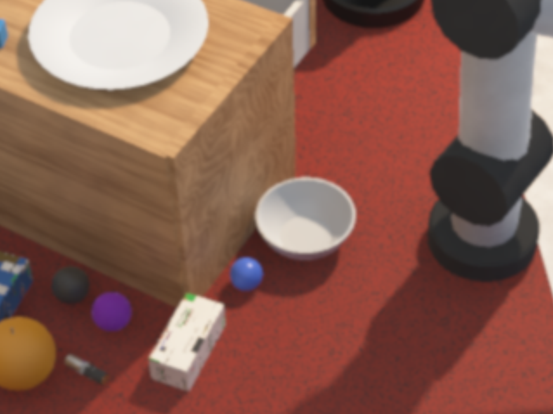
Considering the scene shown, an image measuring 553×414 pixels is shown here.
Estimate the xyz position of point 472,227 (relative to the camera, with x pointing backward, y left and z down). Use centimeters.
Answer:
(-154.6, -21.7, 2.3)

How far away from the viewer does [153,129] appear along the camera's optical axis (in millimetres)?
1395

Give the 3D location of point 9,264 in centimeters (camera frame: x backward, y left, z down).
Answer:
(-155.6, 29.9, 6.4)

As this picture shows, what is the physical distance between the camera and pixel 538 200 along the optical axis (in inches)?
100.79

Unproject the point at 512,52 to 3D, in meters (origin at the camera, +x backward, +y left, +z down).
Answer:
(-1.354, -0.228, -0.149)

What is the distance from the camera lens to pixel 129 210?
1.471 m

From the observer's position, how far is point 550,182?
2.587 metres

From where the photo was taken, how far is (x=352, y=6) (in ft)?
6.031

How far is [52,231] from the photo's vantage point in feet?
5.214

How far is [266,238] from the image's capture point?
1569 millimetres

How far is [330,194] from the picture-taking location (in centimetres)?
162.7

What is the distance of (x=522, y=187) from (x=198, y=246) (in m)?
0.351

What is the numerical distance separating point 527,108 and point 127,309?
479 millimetres

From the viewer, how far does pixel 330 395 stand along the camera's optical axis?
147.7 centimetres
